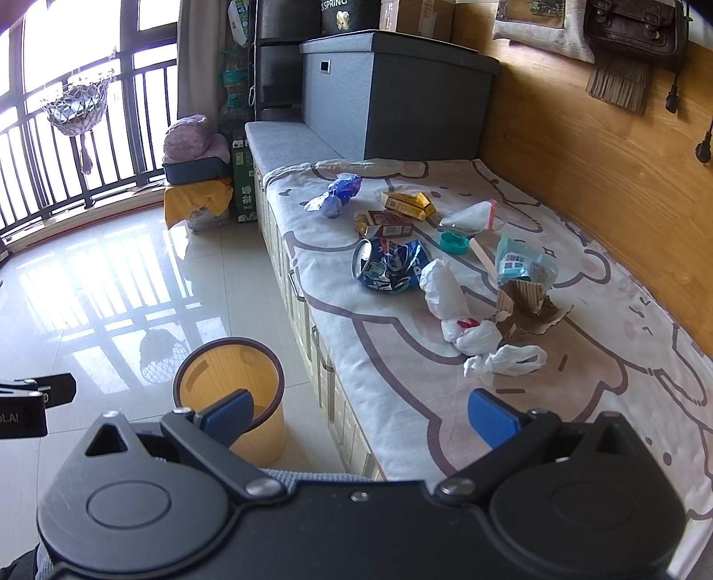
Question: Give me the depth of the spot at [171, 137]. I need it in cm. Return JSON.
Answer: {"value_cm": 117.3}

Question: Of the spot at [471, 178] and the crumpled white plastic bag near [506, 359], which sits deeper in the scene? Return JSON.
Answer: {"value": "spot at [471, 178]"}

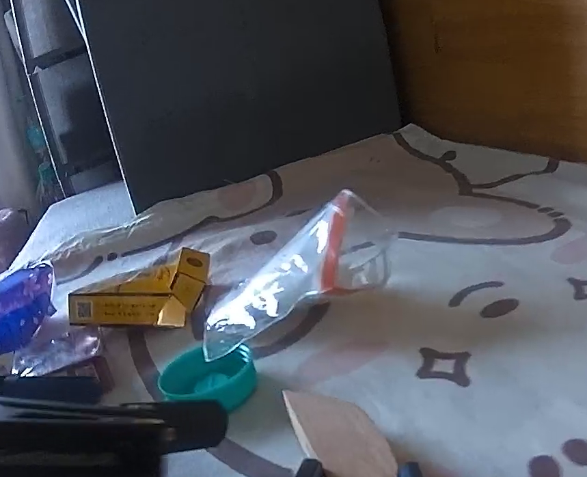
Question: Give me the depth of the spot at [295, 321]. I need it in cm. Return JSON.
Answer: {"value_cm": 29.4}

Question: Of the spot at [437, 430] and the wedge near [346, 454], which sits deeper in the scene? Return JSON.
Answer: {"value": "spot at [437, 430]"}

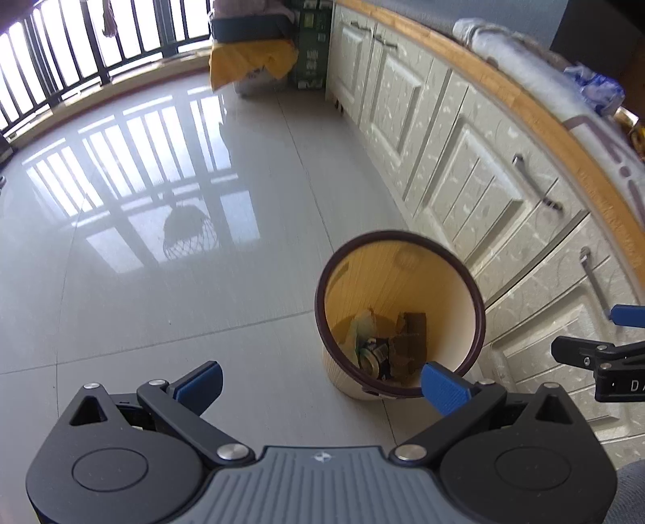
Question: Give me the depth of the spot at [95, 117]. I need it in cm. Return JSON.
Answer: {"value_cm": 107.7}

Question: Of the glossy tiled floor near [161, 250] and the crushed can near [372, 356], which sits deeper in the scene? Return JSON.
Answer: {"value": "glossy tiled floor"}

